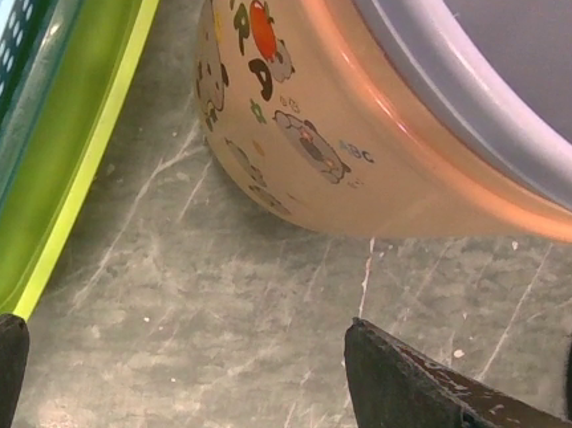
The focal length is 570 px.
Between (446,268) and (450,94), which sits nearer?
(450,94)

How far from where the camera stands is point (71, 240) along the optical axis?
35.7 centimetres

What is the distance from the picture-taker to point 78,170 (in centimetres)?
28.7

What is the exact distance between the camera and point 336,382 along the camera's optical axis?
0.408m

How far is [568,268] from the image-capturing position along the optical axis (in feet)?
1.568

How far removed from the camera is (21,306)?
27.1 centimetres

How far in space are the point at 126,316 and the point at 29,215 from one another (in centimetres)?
9.0

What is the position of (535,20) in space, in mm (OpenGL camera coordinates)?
(148, 115, -377)

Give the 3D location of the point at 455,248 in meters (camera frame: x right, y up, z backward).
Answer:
(0.124, -0.027, -0.447)

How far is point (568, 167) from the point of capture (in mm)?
134

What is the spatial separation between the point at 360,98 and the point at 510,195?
0.048m

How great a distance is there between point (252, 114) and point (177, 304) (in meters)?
0.169

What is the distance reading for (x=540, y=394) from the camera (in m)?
0.461

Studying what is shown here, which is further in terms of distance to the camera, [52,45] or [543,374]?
[543,374]

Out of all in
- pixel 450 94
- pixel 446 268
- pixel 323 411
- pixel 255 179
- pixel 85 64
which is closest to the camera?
pixel 450 94

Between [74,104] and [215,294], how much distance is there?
0.511 ft

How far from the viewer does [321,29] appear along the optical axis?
0.165 metres

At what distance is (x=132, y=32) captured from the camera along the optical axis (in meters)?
0.302

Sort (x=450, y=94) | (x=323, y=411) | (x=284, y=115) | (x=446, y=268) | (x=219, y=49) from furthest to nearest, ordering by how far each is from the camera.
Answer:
(x=446, y=268), (x=323, y=411), (x=219, y=49), (x=284, y=115), (x=450, y=94)

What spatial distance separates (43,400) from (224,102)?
0.222 m

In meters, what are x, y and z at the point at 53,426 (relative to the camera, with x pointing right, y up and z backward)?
(-0.149, -0.137, -0.343)
